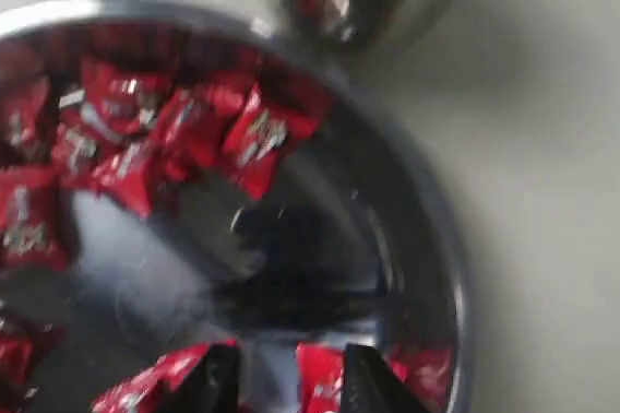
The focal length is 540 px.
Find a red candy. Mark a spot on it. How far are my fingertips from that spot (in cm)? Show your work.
Where the fingertips would meet: at (292, 382), depth ≈ 12.0 cm
Red candy: at (24, 193), depth ≈ 20.1 cm
Ahead = object depth - fingertip depth = 20.1 - 12.0 = 8.1 cm
Right of the fingertips ≈ -10.0 cm
Down from the fingertips ≈ -4.9 cm
Total distance = √(ahead² + right² + down²) = √(8.1² + (-10.0)² + (-4.9)²) = 13.8 cm
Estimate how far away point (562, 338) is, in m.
0.220
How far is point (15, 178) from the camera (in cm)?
20.0
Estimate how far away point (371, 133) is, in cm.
18.7
